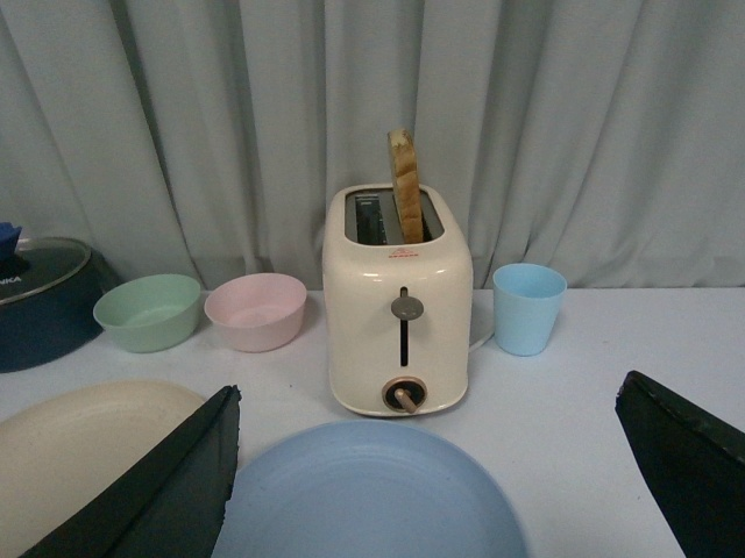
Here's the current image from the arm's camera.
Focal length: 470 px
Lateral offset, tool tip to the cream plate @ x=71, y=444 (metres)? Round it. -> Left: 0.28 m
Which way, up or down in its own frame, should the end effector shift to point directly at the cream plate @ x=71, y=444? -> Down
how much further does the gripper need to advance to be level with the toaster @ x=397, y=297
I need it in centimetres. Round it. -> About 23 cm
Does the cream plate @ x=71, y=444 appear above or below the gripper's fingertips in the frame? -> Below
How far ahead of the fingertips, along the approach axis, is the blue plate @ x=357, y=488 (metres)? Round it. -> About 0.16 m
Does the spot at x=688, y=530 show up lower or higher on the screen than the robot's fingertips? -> Lower
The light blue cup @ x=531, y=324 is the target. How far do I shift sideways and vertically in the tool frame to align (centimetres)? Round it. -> Right: 15 cm, down: 21 cm
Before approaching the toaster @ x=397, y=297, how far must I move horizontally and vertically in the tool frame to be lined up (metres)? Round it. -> Right: 0.01 m, down: 0.12 m
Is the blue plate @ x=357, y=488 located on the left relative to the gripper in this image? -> Yep
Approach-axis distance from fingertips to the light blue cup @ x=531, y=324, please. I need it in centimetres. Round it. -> About 32 cm
